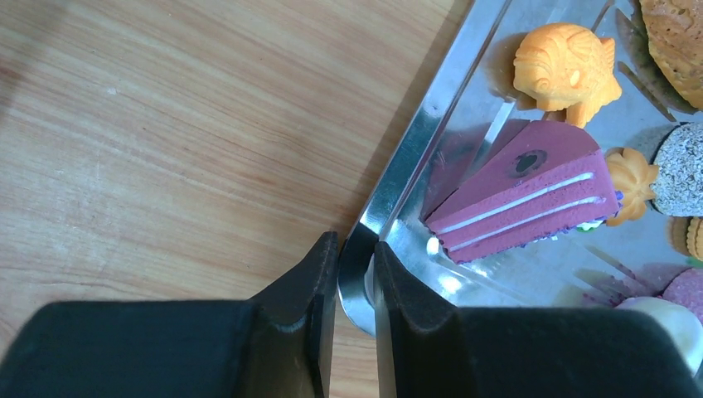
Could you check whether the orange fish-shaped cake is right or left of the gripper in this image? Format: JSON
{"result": "right"}

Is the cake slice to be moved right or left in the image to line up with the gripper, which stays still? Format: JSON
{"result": "left"}

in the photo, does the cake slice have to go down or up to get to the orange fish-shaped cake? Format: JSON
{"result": "up"}

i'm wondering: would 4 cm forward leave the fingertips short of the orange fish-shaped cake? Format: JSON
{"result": true}

